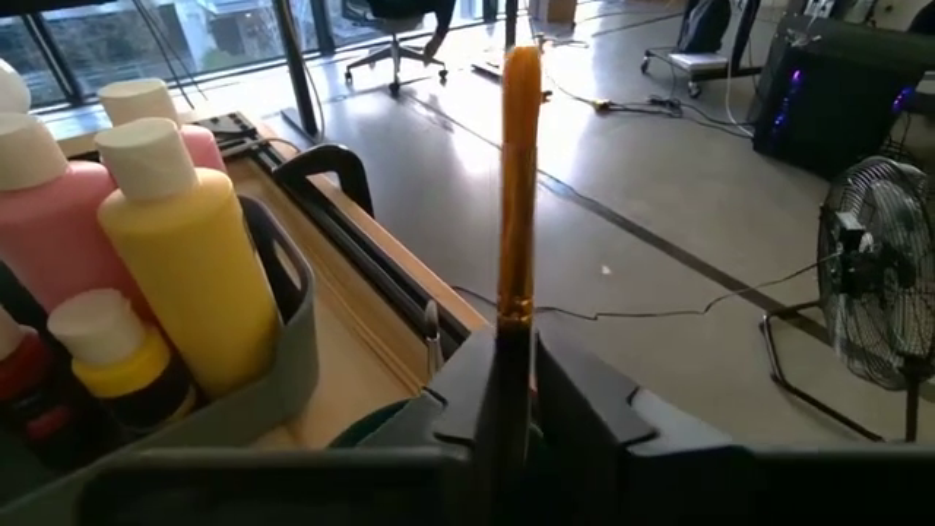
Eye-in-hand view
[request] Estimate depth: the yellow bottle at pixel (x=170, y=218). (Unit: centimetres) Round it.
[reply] 18 centimetres
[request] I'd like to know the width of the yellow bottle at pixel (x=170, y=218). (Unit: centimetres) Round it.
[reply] 5 centimetres
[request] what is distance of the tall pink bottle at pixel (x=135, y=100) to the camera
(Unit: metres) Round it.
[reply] 0.21 metres
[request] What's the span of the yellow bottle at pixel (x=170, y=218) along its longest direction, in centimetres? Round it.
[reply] 13 centimetres
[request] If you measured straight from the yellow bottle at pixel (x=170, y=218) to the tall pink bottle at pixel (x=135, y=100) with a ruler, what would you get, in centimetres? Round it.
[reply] 7 centimetres
